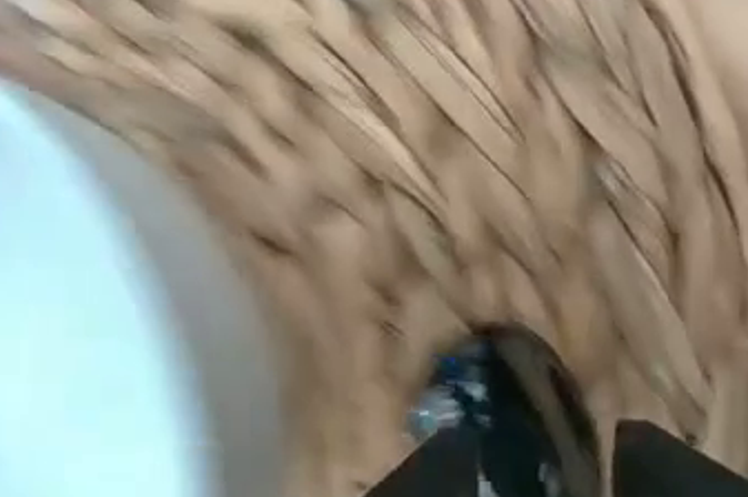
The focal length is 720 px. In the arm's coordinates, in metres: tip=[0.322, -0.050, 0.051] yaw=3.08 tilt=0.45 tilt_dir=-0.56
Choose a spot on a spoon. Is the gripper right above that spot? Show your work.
Spoon: at (509, 467)
Going straight down, the gripper lands at: (620, 375)
Gap right in the picture ≈ -0.021 m
Gap up in the picture ≈ -0.020 m
Picture right, in the arm's axes = (cos(yaw), sin(yaw)) = (cos(3.08), sin(3.08)) = (-0.998, 0.062)
Picture up, in the arm's axes = (-sin(yaw), cos(yaw)) = (-0.062, -0.998)
Move = gap right · picture right + gap up · picture up = -0.021 · (-0.998, 0.062) + (-0.020) · (-0.062, -0.998) = (0.022, 0.019) m
New position = tip + move = (0.322, -0.050) + (0.022, 0.019) = (0.344, -0.031) m
Distance to move = √(0.022² + 0.019²) = 0.029 m
Lined up (within 0.02 m)? 0.029 ≥ 0.02, so no
